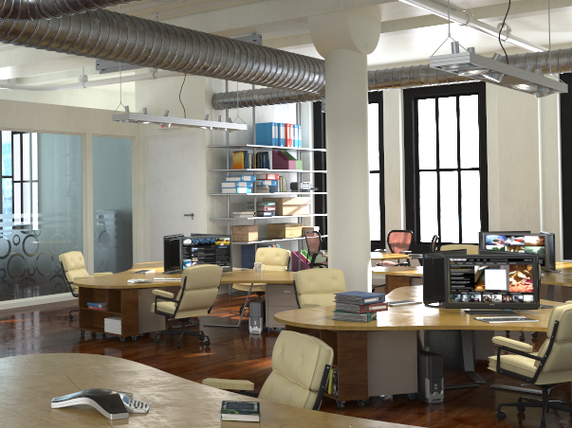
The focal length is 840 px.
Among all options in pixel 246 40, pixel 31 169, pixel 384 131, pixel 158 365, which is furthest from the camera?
pixel 384 131

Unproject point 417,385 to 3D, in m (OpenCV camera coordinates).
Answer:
(1.12, 1.55, 8.35)

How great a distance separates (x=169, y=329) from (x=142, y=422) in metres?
7.68

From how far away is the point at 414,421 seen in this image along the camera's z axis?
7.55 m

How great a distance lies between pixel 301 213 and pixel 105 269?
13.7 ft

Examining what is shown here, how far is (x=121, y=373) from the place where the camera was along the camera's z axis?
212 inches

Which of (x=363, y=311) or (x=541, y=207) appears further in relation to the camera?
(x=541, y=207)

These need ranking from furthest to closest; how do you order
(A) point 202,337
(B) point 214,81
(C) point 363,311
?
(B) point 214,81
(A) point 202,337
(C) point 363,311

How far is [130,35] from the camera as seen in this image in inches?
340

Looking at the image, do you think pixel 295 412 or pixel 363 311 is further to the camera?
pixel 363 311

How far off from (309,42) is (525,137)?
4726 mm

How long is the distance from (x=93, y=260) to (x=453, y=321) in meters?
8.60

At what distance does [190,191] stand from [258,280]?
16.2 feet

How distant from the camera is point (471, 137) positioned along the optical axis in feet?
78.8

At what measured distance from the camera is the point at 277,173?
59.4ft

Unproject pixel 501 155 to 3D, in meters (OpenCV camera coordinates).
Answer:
(3.71, -1.08, 16.92)

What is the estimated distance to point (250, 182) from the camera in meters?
16.1

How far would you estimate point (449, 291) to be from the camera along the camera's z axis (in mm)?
8695

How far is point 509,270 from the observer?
28.7 ft

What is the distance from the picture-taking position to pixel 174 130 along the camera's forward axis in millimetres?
16102

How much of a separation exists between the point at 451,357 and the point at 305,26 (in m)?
4.73

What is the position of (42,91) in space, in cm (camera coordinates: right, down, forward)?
(-479, -248, 1642)

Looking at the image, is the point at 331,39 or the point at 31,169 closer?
the point at 331,39
